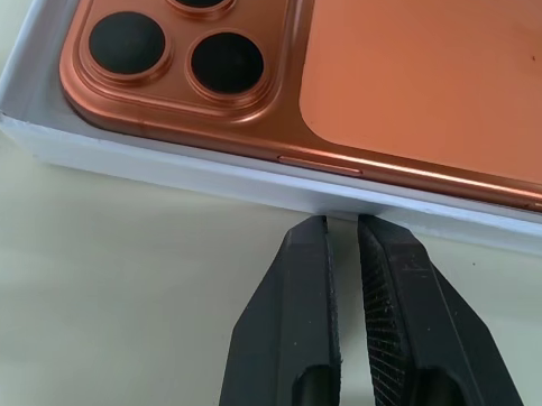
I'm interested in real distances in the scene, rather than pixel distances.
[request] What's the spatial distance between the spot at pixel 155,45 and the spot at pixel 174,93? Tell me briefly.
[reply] I'd say 1.0 cm.
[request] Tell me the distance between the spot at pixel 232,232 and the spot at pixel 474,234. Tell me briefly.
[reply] Around 5.4 cm, point to point.
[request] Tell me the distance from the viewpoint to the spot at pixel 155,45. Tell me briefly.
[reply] Depth: 8.5 cm.
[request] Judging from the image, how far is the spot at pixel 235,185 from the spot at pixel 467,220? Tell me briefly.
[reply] My estimate is 4.9 cm.
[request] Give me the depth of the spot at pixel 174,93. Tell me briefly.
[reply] 8.6 cm, roughly.
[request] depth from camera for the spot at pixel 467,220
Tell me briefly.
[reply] Maybe 8.8 cm.
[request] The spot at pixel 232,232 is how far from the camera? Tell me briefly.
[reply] I'd estimate 10.1 cm.
